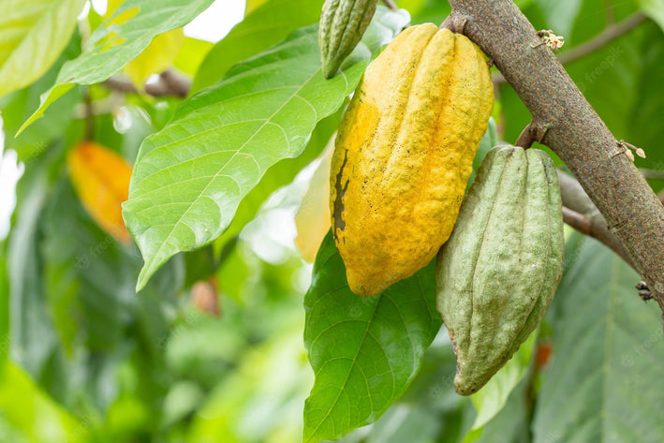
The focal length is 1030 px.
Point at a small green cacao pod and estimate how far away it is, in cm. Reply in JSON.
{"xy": [500, 262], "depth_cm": 62.9}
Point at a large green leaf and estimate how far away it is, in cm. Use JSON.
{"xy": [233, 140], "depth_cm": 70.2}
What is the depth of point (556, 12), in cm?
98.6
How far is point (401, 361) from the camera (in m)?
0.73
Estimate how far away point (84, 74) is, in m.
0.73
